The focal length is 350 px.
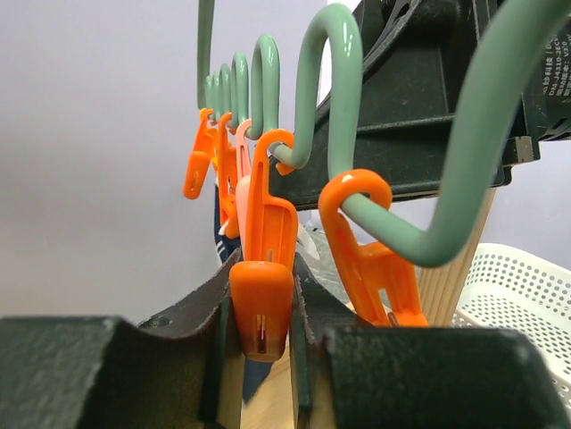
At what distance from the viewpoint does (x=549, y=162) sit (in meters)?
0.589

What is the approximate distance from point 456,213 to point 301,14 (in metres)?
0.642

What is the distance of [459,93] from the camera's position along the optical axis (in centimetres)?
12.0

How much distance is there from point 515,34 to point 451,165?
0.073 feet

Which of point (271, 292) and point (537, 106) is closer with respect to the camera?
point (271, 292)

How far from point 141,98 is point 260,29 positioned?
243mm

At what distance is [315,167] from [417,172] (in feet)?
0.117

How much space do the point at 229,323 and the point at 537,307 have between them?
27.48 inches

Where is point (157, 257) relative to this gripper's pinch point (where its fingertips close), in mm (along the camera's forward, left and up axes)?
(316, 163, -37)

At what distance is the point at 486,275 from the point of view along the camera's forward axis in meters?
0.640

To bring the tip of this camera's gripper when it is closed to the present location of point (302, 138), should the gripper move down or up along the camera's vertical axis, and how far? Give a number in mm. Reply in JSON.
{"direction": "up", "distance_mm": 42}

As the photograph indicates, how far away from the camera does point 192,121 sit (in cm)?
45.8

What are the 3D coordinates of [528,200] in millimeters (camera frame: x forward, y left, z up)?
(627, -444, 29)

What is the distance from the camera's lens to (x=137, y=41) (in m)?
0.364

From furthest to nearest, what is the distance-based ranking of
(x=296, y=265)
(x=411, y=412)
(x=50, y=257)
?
(x=50, y=257)
(x=296, y=265)
(x=411, y=412)

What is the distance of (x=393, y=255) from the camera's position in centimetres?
9.4

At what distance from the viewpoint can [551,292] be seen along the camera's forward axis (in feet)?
1.903

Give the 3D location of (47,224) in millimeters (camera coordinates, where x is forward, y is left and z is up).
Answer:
(332, 227, -8)

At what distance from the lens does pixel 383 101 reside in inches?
4.80

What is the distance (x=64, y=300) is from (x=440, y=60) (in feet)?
1.318

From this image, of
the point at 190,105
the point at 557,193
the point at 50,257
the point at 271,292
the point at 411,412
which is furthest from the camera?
the point at 557,193

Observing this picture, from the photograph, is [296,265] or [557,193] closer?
[296,265]

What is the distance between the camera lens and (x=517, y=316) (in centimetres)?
58.6

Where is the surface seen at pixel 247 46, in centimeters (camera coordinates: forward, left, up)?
(51.3, 5.4, 25.0)

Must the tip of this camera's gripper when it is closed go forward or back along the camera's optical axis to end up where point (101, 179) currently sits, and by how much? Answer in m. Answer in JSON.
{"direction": "forward", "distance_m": 0.219}

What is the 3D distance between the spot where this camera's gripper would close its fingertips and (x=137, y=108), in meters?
0.313

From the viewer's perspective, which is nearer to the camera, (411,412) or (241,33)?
(411,412)
